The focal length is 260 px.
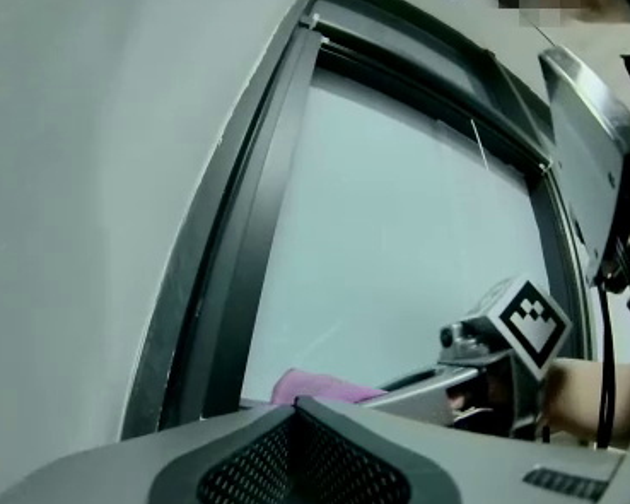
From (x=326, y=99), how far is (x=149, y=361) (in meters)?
0.593

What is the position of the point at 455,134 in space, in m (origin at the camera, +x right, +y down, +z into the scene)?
(0.410, -0.349, 0.691)

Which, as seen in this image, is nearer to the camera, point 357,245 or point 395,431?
point 395,431

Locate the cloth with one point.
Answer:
[316,388]

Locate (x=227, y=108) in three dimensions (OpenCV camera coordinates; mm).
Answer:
(-112, -194, 313)

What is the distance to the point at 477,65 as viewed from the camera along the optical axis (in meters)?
1.173

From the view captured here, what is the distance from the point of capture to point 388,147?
21.73 inches

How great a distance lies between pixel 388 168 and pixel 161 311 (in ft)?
1.607

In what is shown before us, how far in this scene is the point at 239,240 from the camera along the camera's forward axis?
0.904ft

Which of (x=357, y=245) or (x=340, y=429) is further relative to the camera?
(x=357, y=245)

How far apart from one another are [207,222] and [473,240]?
552 mm

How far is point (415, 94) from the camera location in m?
0.609

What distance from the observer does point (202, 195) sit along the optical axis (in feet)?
0.864

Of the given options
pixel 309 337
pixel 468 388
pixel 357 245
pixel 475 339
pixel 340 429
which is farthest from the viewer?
pixel 357 245

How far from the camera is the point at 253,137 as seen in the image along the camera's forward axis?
34.8cm

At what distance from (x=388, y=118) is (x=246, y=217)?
0.496m

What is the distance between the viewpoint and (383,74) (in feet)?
1.868

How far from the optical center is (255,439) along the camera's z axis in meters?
0.069
